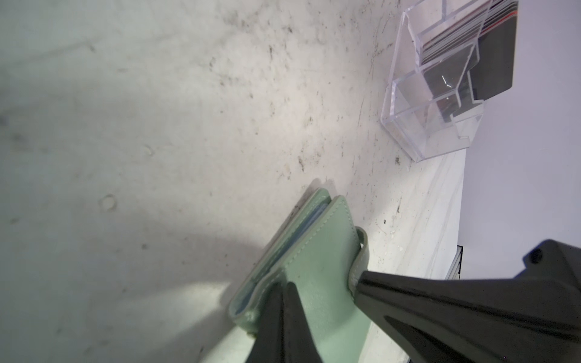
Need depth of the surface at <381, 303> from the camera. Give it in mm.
108 mm

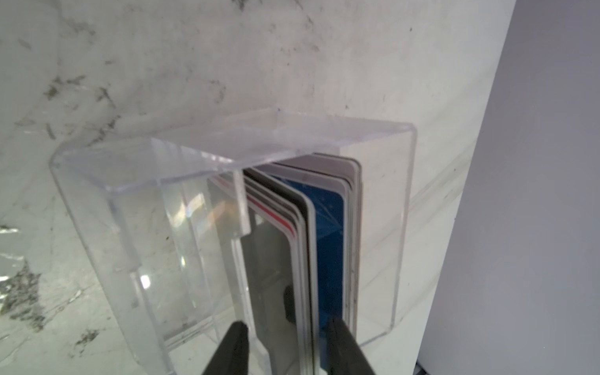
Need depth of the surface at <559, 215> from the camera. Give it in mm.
296 mm

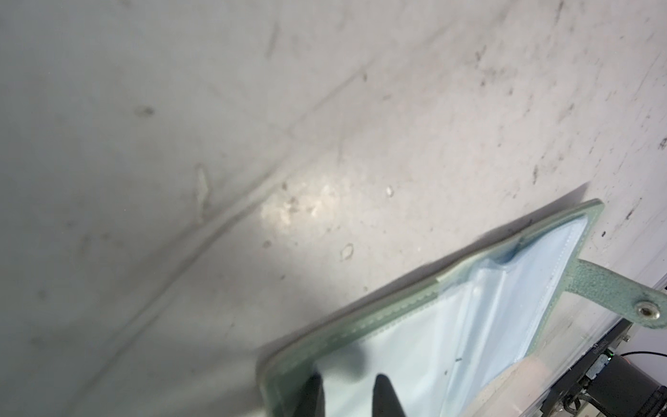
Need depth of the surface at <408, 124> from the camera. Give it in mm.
65 mm

